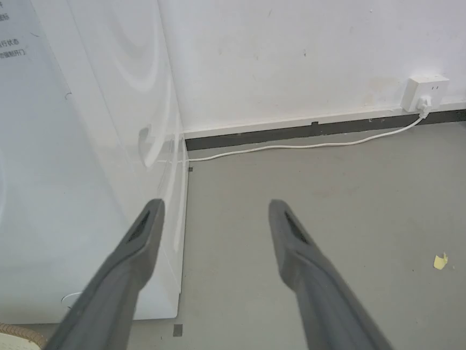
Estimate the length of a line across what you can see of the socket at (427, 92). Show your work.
Physical span ≈ 11.3 cm
Endpoints: (404, 94), (445, 92)
Span in pixels = √((445 - 404)² + (94 - 92)²) = 41 px
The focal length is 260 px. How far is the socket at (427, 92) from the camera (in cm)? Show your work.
Depth = focal length · physical span / span in pixels = 260 · 11.3 / 41 = 71.7 cm
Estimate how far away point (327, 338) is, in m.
0.062
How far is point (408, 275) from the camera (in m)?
0.482
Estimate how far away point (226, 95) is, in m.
0.728
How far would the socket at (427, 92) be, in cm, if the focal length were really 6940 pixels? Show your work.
Depth = focal length · physical span / span in pixels = 6940 · 11.3 / 41 = 1912.7 cm
